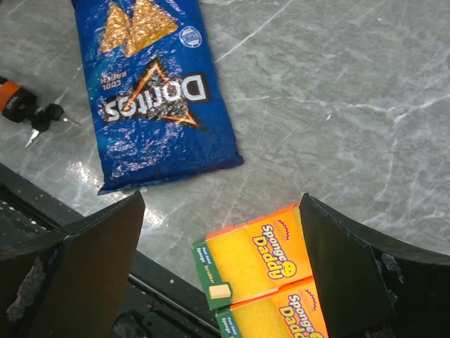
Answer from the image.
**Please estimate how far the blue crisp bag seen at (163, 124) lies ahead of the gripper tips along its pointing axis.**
About 6.9 inches.

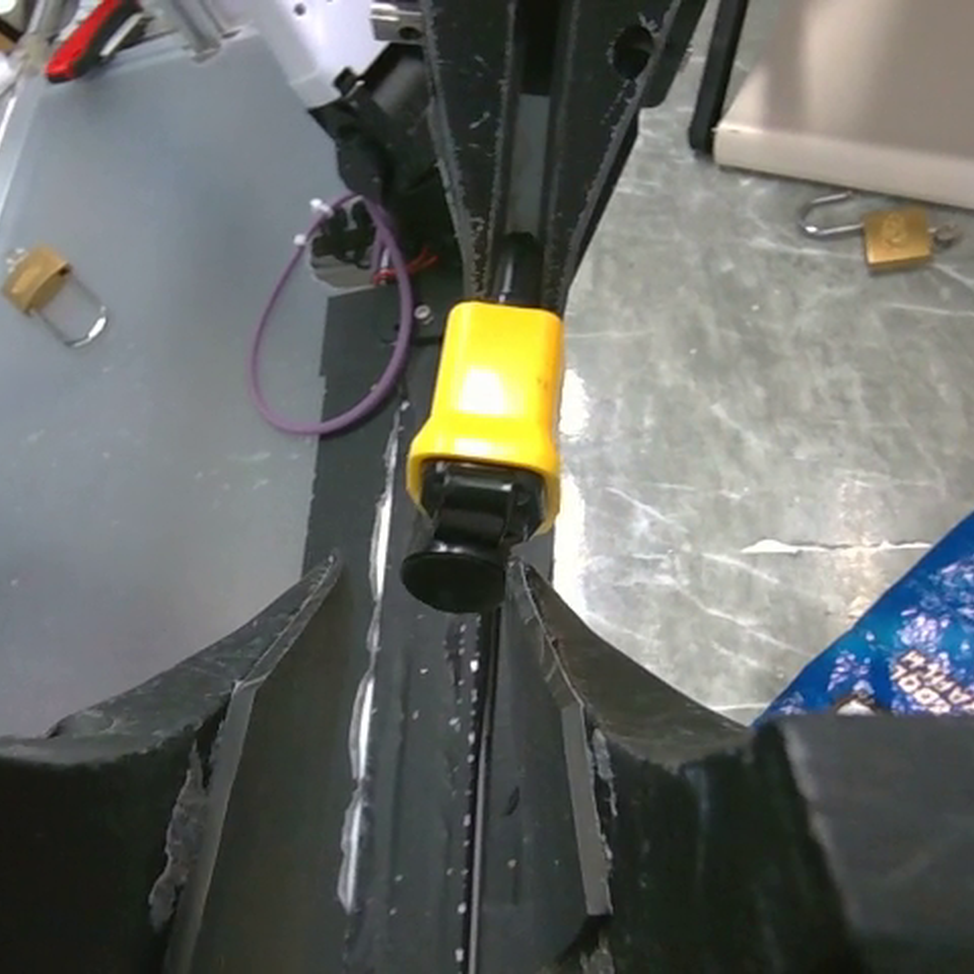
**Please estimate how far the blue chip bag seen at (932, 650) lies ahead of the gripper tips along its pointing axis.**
About 3.4 inches.

